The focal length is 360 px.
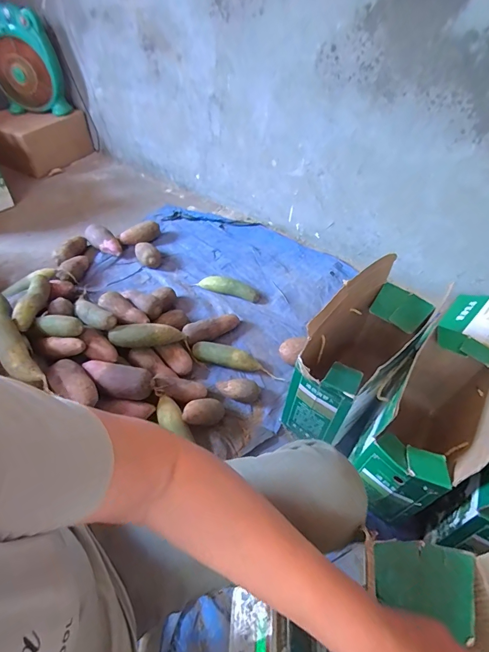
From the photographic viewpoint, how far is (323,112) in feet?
3.436

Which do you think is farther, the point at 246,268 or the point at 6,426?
the point at 246,268

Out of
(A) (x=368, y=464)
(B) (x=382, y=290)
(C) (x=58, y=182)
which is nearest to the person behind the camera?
(A) (x=368, y=464)

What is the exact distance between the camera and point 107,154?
1639 millimetres

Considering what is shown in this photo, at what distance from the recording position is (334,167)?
1131 millimetres

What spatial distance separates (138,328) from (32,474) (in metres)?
0.748

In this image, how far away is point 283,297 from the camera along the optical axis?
117.3cm

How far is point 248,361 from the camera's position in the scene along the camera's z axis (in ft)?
3.195

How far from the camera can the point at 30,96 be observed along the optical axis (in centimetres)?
145.4

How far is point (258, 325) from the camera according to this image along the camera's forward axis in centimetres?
110.2

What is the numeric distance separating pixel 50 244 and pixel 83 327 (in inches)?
21.46

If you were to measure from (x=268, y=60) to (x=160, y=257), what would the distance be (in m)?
0.667

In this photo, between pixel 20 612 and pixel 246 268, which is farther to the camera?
pixel 246 268

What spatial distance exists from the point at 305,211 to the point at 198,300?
52.2 cm

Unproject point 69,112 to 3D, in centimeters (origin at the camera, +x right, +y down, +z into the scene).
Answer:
(-74.1, -90.1, 151.0)

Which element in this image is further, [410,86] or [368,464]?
[410,86]

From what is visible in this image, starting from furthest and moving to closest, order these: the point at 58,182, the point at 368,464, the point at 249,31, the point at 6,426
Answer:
the point at 58,182 → the point at 249,31 → the point at 368,464 → the point at 6,426

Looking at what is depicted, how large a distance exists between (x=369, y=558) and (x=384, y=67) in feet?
3.490

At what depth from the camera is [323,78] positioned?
3.236 feet

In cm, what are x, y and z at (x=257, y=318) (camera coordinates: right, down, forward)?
(4.0, -2.5, 112.0)

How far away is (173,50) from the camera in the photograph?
1.173 meters

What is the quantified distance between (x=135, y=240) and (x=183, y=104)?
0.512 metres

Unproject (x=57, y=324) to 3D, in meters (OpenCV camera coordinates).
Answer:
(-0.443, -0.004, 0.846)
